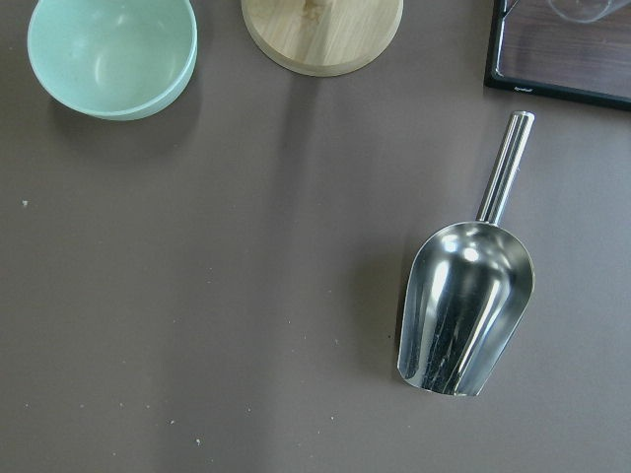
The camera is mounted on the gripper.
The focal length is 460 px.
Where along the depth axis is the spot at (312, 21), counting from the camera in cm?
41.6 centimeters

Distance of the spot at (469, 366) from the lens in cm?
37.2 centimeters

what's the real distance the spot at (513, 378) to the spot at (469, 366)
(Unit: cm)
4.9 centimeters

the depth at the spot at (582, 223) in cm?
40.8 centimeters

